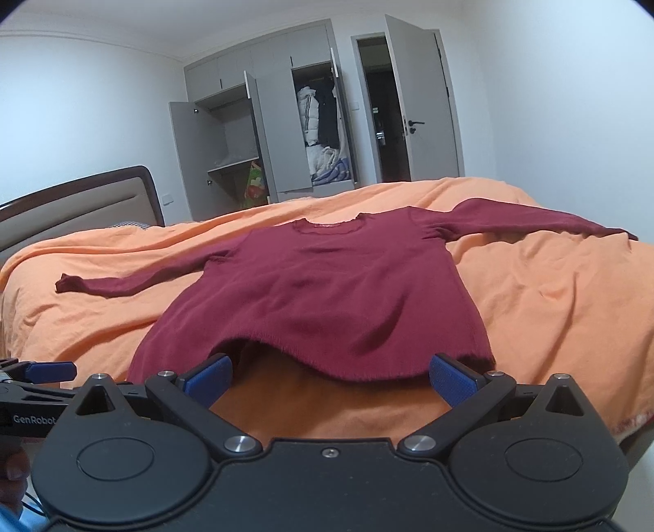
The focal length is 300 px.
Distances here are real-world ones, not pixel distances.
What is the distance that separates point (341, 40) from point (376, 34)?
13.93 inches

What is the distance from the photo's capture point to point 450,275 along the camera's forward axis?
331mm

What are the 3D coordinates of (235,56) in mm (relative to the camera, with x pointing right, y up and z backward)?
(-1105, 2531, -2583)

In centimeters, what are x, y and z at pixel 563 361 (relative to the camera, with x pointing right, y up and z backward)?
(18.2, -6.2, -18.9)

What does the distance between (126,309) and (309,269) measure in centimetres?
31.0

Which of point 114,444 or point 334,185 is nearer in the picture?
point 114,444

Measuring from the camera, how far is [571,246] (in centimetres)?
33.9

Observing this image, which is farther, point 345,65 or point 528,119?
point 345,65

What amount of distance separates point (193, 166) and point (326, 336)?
351.3 centimetres

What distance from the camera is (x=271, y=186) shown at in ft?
10.032

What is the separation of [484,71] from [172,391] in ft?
11.120

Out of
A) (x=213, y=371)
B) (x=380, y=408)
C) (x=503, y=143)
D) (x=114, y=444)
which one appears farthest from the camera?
(x=503, y=143)

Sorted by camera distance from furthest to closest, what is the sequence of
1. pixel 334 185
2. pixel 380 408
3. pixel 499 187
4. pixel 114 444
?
pixel 334 185, pixel 499 187, pixel 380 408, pixel 114 444

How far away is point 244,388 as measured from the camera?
0.246 metres

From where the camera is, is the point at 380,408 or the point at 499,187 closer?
the point at 380,408

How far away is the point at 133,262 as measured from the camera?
638 millimetres

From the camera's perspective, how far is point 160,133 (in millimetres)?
2477

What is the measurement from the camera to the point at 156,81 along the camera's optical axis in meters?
2.269

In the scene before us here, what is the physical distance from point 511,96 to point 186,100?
3.391 meters

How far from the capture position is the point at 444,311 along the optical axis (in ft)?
0.880

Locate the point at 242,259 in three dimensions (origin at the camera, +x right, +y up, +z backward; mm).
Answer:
(-163, 44, -523)

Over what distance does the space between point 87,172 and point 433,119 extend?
9.677 feet

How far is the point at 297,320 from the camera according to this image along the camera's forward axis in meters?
0.256
